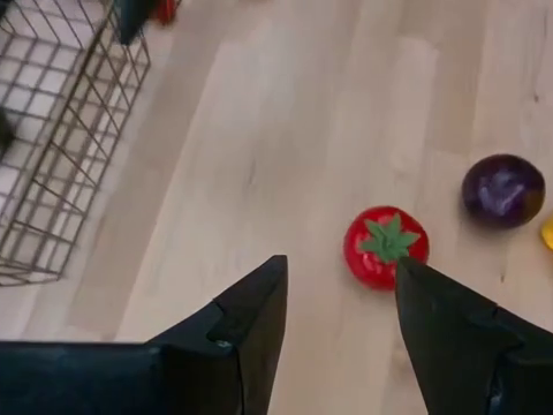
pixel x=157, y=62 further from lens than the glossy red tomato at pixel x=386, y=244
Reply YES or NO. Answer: YES
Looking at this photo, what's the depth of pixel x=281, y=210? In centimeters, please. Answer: 34.9 centimeters
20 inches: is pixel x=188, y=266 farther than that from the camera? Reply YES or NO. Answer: NO
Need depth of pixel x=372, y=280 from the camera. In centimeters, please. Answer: 28.3 centimeters
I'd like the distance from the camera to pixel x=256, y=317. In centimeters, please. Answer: 7.0 centimeters
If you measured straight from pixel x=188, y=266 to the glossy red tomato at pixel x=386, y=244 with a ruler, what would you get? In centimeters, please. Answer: 17.3 centimeters
